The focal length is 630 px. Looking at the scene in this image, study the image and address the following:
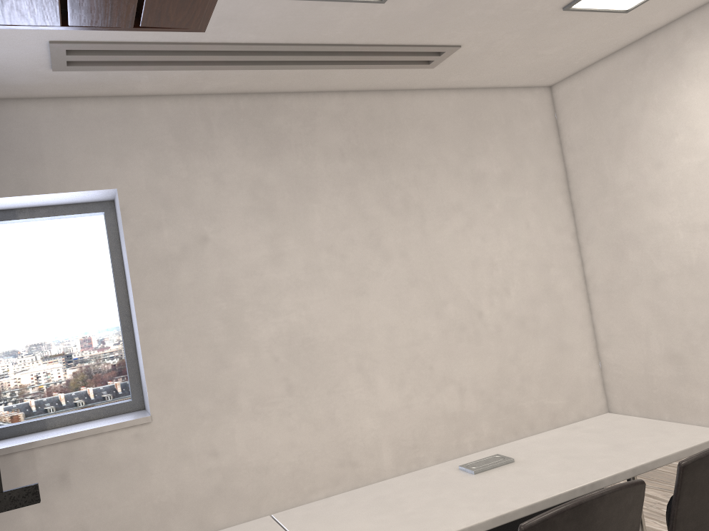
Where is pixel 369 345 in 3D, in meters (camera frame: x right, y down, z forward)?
(0.11, 0.57, 4.51)

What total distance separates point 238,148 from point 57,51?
131 centimetres

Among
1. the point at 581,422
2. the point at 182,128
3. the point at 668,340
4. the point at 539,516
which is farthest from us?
the point at 668,340

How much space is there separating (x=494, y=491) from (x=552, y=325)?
339 cm

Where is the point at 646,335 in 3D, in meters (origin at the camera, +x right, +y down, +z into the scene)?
(2.23, 0.53, 4.84)

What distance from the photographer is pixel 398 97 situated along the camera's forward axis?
4.81 metres

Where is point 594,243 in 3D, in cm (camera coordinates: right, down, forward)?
(197, -18, 520)

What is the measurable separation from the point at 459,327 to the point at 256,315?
1575 millimetres

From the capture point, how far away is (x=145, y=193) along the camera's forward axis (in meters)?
4.01

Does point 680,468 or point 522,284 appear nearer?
point 680,468

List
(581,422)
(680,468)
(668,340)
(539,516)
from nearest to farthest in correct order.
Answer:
1. (539,516)
2. (680,468)
3. (581,422)
4. (668,340)

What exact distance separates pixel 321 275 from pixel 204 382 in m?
1.06

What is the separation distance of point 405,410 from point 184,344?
1.64 meters

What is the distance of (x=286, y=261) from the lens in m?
4.33

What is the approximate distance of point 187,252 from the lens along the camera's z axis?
4.08 metres

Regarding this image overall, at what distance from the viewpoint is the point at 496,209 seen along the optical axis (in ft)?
16.6

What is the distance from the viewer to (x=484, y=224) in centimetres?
500

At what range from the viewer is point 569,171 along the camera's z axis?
17.5 feet

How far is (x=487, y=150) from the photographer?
508 centimetres

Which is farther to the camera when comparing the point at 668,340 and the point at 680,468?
the point at 668,340

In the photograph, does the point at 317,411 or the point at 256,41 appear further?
the point at 317,411

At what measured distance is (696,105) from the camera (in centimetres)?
421

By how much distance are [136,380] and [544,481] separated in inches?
119
